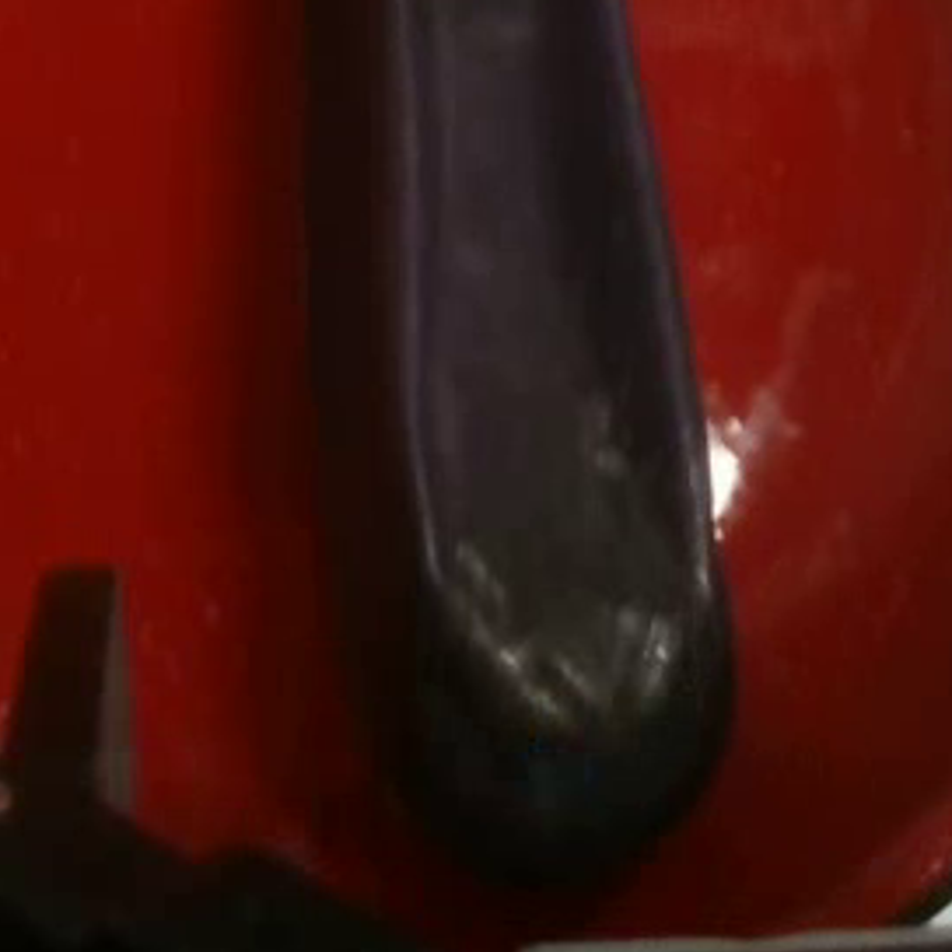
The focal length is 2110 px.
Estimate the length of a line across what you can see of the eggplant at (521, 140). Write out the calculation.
True size ≈ 4.0 cm
Edges: (309, 163), (646, 127)
Size in pixels = sqrt((646 - 309)^2 + (163 - 127)^2) = 339 px
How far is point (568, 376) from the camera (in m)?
0.22
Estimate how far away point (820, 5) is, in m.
0.27
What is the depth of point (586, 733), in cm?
21.4
